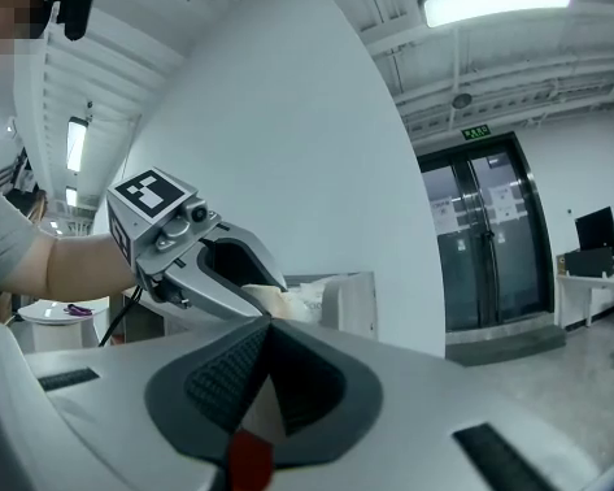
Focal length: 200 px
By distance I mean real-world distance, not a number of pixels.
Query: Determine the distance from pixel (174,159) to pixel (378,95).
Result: Best guess: 71.6 centimetres.
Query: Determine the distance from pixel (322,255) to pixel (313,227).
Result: Best guess: 4.4 centimetres.
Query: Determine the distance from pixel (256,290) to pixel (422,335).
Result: Best guess: 20.3 centimetres.
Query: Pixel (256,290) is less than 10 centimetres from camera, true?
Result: no
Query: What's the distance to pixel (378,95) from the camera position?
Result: Looks like 25.0 centimetres.
